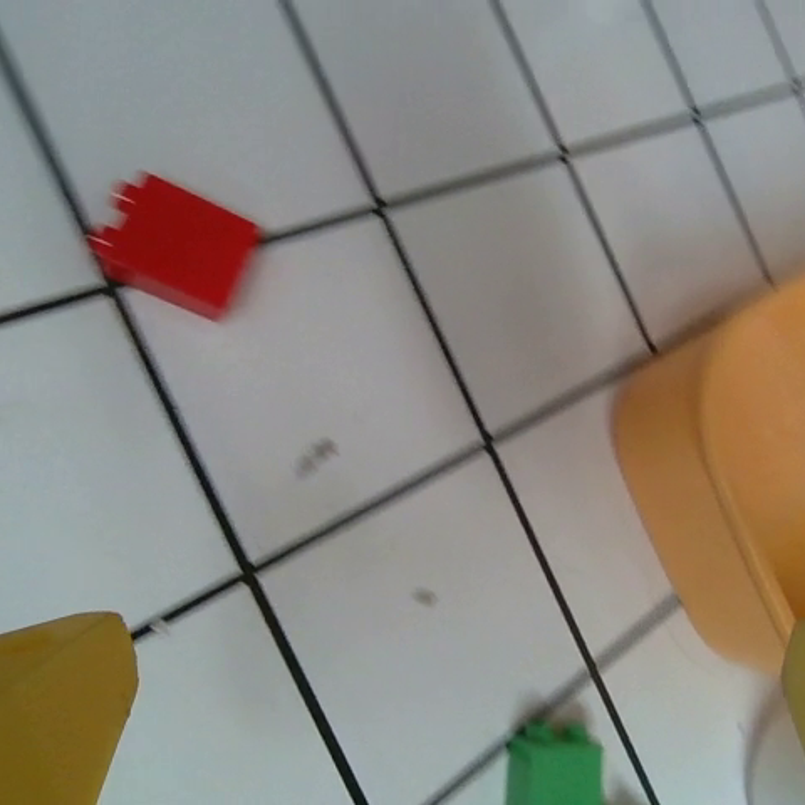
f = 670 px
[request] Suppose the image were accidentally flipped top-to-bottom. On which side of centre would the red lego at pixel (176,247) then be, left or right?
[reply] left
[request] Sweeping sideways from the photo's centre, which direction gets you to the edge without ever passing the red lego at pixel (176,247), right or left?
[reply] right
